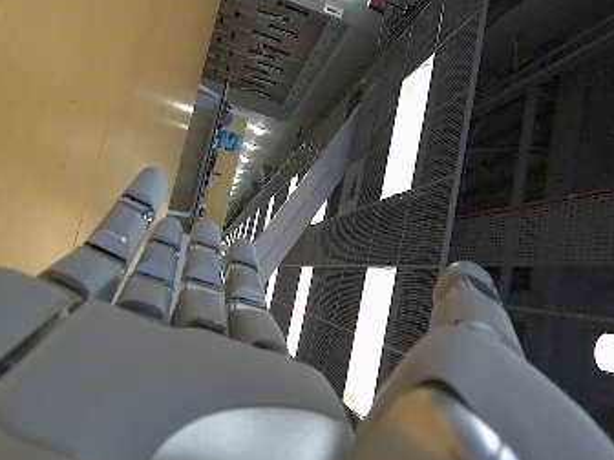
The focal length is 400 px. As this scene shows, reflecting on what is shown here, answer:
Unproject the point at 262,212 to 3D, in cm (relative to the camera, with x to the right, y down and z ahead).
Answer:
(-86.1, -29.7, 751.5)

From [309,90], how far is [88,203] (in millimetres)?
8415

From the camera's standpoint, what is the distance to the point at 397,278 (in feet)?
12.240

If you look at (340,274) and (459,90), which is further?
(340,274)

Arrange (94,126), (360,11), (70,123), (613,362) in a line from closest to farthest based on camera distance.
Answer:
(70,123)
(94,126)
(613,362)
(360,11)

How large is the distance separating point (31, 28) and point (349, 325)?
14.755 feet

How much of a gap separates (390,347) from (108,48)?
343.9 centimetres

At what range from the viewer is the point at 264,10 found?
7931 millimetres

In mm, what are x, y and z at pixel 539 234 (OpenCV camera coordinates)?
(1392, 27, 2561)

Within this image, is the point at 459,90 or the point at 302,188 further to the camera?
the point at 302,188

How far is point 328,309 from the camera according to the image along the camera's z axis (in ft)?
17.590

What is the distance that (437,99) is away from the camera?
3908 mm

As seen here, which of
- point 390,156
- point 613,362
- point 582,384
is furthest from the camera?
point 390,156

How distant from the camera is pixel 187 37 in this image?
855 mm

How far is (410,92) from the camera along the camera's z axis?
4.587 metres

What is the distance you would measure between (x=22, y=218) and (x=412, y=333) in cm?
324.5

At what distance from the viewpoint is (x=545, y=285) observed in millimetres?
3260

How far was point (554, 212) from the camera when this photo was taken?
2.507 m

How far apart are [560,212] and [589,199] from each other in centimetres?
18.0

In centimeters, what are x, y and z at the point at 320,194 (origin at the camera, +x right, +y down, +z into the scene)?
(18.5, -50.1, 622.5)

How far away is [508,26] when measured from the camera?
12.333 feet

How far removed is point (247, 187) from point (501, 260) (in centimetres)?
579.6
